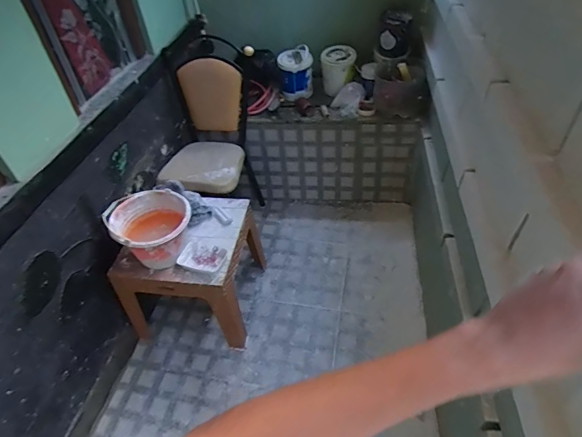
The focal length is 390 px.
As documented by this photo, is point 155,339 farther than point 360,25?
No

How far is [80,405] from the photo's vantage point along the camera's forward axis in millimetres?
1365

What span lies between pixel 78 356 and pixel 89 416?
0.236 meters

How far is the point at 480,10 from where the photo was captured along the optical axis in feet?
3.754

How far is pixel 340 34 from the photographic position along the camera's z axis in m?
2.057

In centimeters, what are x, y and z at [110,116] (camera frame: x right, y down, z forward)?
(-64.0, -36.3, 139.7)

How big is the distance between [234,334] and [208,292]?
0.260 m

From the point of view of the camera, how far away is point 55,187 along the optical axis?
1.195 m

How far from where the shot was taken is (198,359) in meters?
1.623

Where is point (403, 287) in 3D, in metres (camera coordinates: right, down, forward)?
(0.526, 0.319, 1.835)

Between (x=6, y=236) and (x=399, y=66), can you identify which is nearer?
(x=6, y=236)

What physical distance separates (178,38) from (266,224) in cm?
102.0

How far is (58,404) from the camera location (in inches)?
49.62

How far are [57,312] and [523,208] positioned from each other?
1.343m

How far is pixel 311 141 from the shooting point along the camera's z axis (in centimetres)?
204.0

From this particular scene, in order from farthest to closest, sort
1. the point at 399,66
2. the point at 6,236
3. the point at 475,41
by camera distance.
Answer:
the point at 399,66 > the point at 475,41 > the point at 6,236

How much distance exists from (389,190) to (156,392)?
1.499 metres

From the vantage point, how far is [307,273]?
6.349 ft

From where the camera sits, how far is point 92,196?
1.381 meters

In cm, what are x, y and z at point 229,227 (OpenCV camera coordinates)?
(-24.9, 3.6, 158.5)

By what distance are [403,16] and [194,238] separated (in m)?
1.336

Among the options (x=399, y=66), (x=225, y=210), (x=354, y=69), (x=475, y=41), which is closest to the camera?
(x=475, y=41)
